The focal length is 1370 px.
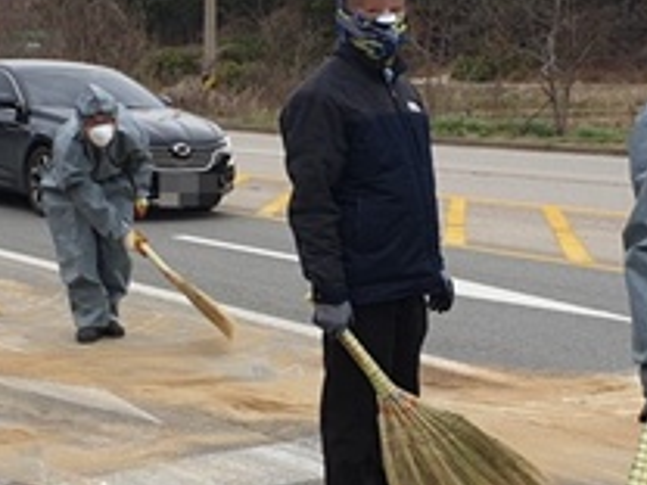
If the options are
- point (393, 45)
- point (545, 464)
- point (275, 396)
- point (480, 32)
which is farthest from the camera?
point (480, 32)

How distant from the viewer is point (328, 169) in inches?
159

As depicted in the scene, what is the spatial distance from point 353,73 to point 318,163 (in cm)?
32

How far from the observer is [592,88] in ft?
128

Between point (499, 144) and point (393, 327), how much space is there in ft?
66.6

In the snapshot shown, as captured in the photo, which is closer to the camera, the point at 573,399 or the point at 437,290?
the point at 437,290

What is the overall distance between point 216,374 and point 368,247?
9.85 ft

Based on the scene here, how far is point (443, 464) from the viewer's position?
4174 mm

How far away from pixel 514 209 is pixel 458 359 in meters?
6.95

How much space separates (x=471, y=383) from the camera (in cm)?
690

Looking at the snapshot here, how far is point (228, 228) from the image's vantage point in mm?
12976

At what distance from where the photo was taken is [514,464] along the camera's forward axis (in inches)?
170

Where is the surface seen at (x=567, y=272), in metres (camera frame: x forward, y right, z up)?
(10.45, 1.84, -0.22)

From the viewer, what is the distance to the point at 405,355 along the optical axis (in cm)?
437

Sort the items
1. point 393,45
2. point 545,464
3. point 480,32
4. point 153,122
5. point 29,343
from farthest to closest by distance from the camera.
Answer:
1. point 480,32
2. point 153,122
3. point 29,343
4. point 545,464
5. point 393,45

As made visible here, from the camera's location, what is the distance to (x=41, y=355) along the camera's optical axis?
291 inches

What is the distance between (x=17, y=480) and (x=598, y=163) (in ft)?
53.7

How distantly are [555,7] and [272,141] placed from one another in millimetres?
6530

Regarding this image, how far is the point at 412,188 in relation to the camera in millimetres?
4143

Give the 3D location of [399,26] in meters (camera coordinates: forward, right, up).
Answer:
(4.15, 0.23, 0.65)

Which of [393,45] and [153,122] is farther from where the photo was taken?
[153,122]

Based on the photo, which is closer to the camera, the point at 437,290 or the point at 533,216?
the point at 437,290

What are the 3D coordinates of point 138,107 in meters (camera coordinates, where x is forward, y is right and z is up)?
(14.01, -1.90, 1.39)
